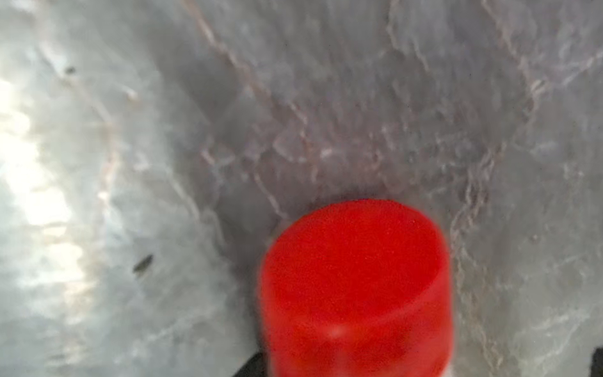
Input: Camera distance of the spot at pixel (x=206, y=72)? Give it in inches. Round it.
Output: 3
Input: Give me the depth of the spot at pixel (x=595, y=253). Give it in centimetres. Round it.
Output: 10
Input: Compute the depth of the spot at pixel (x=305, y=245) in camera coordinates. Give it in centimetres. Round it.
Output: 8
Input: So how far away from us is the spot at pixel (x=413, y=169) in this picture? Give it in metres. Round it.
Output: 0.08
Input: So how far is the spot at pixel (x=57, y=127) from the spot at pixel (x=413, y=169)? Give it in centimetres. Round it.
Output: 6
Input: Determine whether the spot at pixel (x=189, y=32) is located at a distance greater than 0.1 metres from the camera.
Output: Nope.
